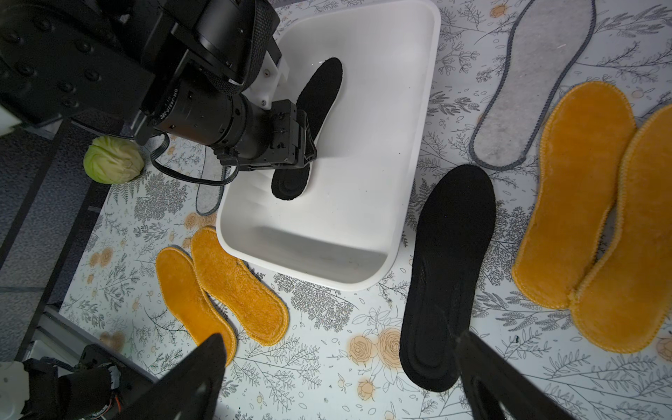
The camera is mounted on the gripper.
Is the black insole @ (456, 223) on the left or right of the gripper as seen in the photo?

right

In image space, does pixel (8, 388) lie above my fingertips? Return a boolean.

False

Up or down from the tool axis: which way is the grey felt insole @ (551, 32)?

up

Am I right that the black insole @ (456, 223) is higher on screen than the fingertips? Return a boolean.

True

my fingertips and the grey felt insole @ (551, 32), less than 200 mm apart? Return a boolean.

False

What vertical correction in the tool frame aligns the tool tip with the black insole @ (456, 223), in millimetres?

down 48

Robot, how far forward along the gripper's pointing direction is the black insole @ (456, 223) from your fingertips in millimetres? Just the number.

180

